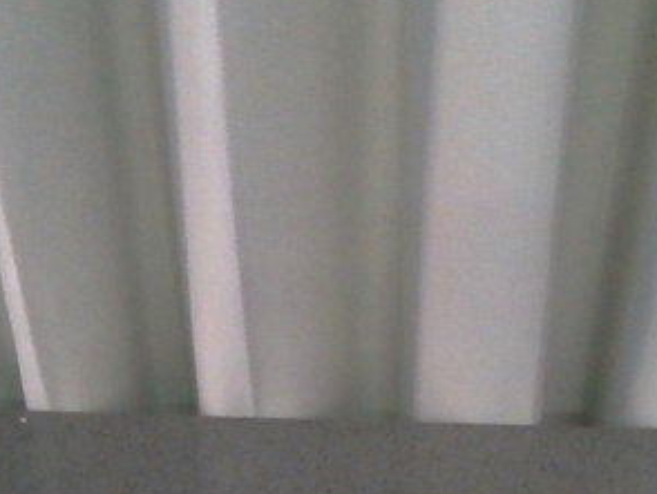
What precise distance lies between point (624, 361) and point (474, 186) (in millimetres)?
192

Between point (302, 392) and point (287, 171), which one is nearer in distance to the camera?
point (287, 171)

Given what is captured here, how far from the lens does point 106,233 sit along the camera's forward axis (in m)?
0.634

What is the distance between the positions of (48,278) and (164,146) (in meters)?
0.123

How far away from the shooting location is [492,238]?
23.39 inches

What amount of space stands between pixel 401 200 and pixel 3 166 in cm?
26.6

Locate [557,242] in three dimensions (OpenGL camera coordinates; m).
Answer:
(0.152, 0.002, -0.598)

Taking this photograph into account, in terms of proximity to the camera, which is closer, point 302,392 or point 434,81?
point 434,81

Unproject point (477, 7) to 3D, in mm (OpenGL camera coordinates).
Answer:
(86, 137, -537)

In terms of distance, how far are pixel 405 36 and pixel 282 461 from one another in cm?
29.1

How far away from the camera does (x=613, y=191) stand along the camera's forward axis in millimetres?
625

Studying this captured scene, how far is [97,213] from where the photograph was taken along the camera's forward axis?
62.6cm

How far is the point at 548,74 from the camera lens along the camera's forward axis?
1.771 feet

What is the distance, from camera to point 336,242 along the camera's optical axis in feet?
2.068

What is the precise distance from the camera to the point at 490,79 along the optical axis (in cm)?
55.1

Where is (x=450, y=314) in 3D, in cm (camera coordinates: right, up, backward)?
(8.6, -4.8, -63.1)

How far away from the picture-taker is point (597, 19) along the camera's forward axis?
1.835 feet

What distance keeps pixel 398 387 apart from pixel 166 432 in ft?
0.597

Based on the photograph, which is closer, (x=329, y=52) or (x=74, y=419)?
(x=329, y=52)

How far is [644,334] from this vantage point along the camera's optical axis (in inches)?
25.15

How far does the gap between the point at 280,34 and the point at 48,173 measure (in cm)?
17.9

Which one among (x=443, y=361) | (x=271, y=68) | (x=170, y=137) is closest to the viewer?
(x=271, y=68)

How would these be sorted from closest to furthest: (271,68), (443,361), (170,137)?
1. (271,68)
2. (170,137)
3. (443,361)
